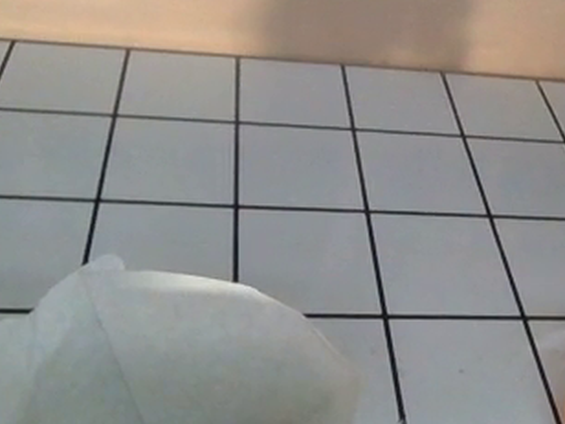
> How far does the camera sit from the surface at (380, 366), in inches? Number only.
18.0
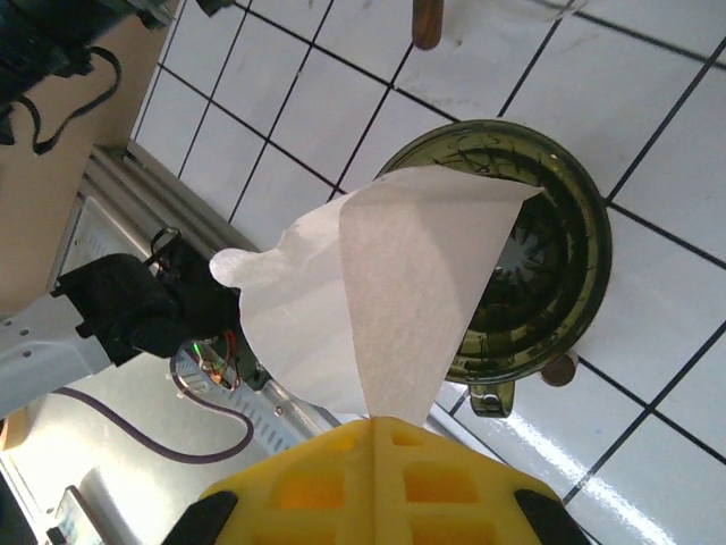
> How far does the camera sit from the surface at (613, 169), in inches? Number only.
12.0
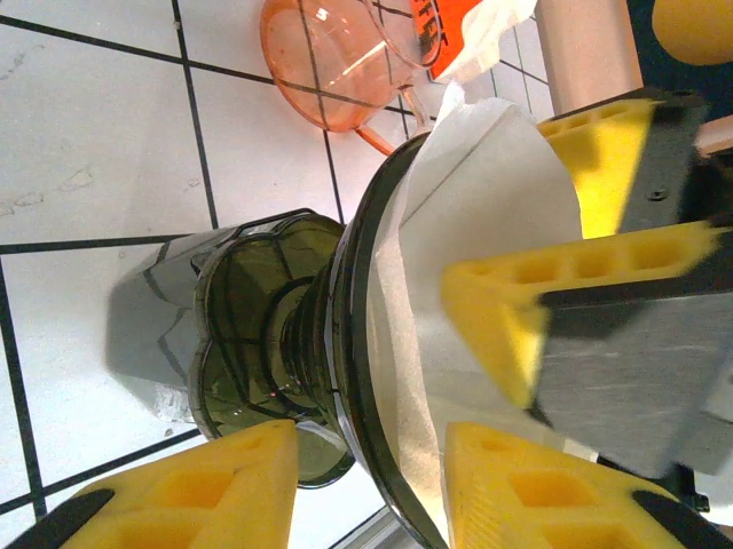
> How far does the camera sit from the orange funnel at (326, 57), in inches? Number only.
13.2
